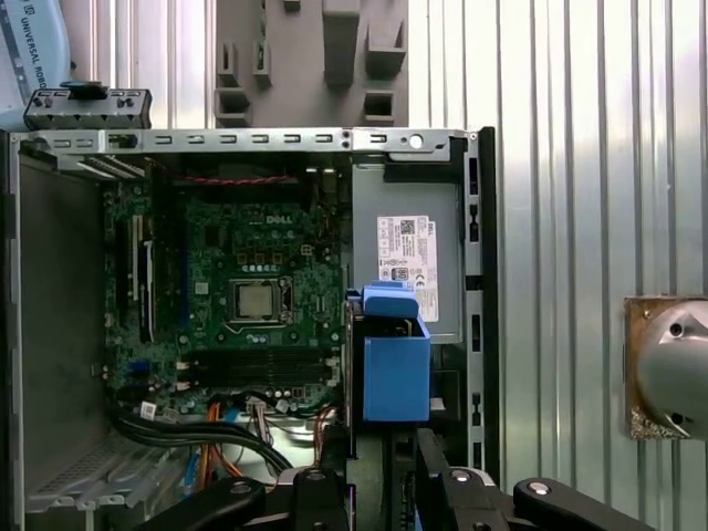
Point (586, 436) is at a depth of 48.6 cm.
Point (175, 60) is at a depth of 46.7 cm.
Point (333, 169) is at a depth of 38.1 cm.
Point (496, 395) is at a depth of 30.7 cm.
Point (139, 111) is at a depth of 33.4 cm.
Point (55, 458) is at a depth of 35.9 cm.
